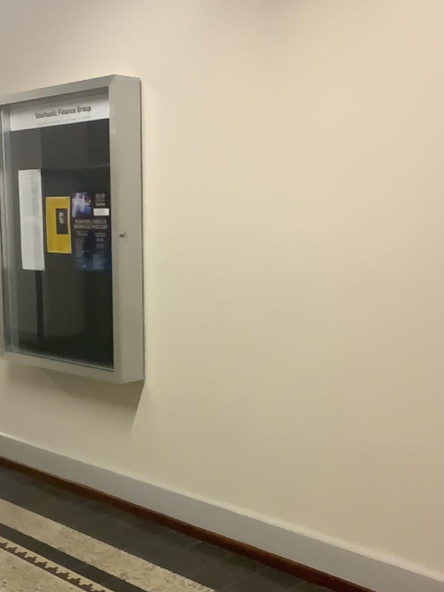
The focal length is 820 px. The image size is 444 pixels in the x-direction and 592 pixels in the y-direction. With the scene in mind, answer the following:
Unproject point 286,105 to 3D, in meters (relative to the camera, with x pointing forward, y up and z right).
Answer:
(3.42, 0.78, 0.26)

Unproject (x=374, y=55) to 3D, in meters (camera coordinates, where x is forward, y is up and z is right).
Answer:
(3.13, 0.89, 0.56)

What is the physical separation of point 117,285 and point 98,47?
47.8 inches

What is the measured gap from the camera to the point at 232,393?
147 inches

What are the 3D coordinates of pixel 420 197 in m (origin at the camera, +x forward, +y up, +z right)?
(3.05, 0.35, 0.72)

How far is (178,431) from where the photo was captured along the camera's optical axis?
4.00 m

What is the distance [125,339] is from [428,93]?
6.00 feet

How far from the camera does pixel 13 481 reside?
15.3 ft

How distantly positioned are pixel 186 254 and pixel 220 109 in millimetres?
681

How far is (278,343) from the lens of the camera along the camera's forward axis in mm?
3539

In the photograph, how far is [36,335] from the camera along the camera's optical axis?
181 inches

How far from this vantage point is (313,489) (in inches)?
137

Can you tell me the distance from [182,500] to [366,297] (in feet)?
4.82

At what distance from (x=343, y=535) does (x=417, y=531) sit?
0.34m

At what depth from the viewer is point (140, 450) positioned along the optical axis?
419cm

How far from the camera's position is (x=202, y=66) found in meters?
3.72

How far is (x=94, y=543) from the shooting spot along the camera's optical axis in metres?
3.81
